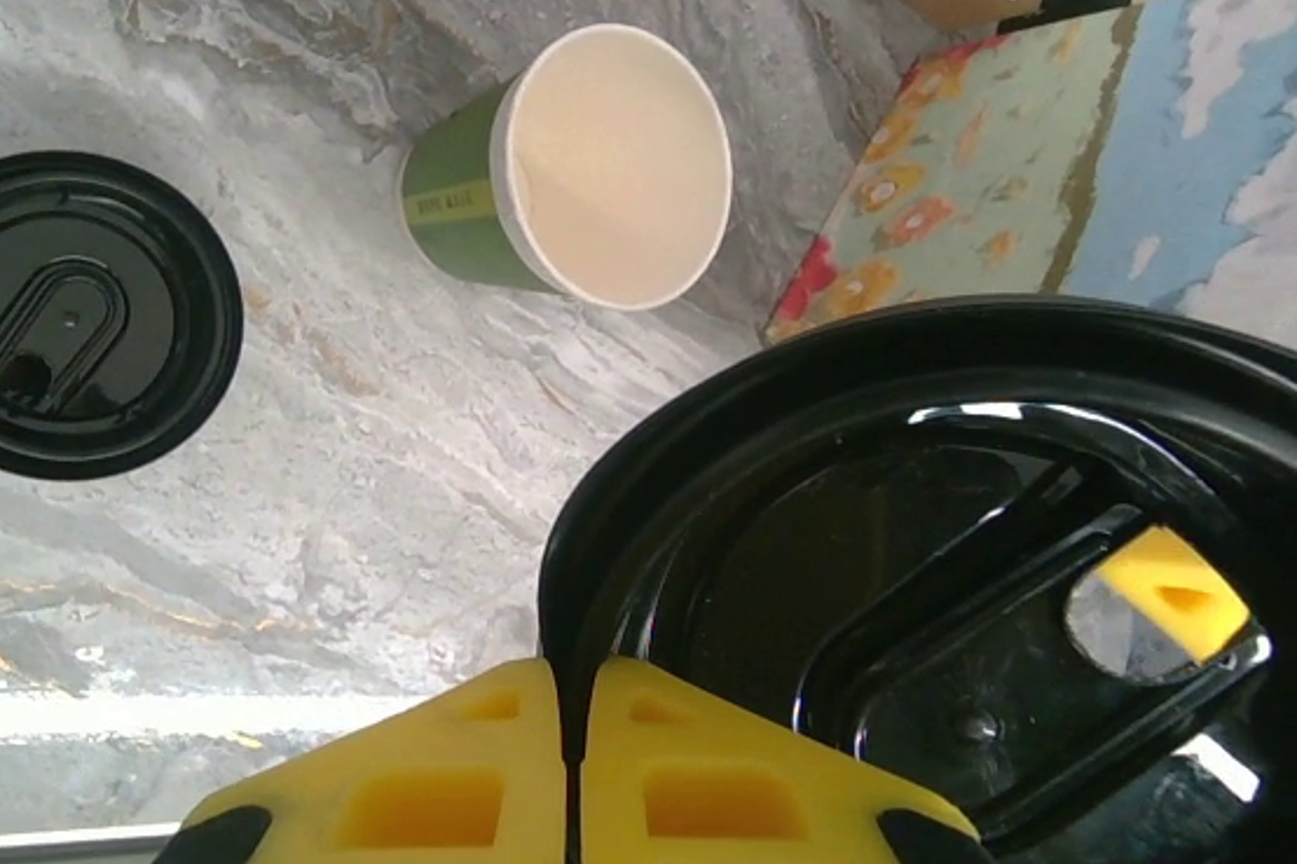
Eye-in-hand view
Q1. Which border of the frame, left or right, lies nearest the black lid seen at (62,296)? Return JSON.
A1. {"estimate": "left"}

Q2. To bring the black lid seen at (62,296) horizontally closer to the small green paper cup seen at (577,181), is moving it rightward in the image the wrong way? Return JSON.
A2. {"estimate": "no"}

